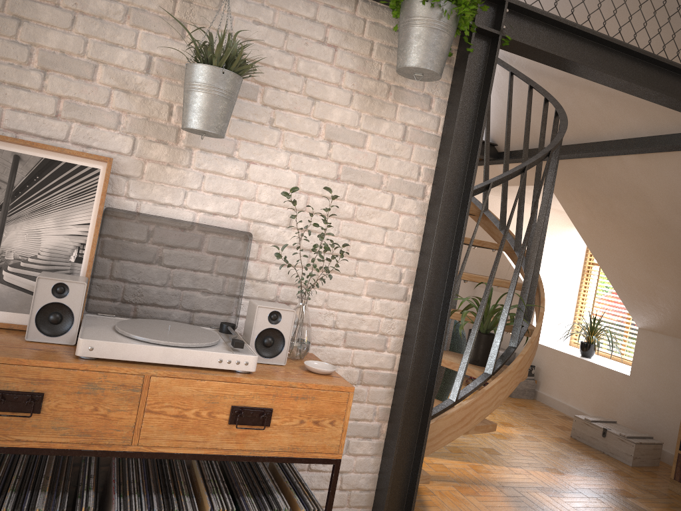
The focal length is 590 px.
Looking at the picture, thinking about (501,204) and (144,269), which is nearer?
(144,269)

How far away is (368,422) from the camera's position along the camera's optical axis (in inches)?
94.6

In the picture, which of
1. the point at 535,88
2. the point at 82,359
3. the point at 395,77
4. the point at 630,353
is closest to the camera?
the point at 82,359

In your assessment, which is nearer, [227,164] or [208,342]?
[208,342]

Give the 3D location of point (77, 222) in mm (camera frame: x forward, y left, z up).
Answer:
(1897, 847, 25)

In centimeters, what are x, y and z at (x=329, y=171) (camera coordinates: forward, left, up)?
(228, 4, 23)

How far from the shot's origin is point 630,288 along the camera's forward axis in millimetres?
5280

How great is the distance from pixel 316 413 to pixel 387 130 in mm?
1131

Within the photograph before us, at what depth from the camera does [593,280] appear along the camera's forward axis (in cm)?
712

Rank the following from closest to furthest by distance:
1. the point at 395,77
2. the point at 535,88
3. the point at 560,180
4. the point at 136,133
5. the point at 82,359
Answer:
the point at 82,359, the point at 136,133, the point at 395,77, the point at 535,88, the point at 560,180

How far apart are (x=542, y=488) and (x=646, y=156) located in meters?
2.36

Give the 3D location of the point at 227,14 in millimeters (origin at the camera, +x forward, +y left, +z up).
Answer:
(2101, 404, 768)

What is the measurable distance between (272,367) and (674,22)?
2870mm

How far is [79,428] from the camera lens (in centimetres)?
158

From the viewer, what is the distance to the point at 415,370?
242 cm

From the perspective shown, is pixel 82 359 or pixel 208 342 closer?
pixel 82 359

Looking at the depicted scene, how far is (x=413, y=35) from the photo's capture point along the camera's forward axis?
6.93 ft

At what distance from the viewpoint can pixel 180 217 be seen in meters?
2.08

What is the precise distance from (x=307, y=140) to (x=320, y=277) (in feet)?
1.74

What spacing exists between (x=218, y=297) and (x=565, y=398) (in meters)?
5.31

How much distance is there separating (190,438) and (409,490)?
44.4 inches

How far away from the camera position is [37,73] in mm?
1896

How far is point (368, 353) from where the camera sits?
2.38 m
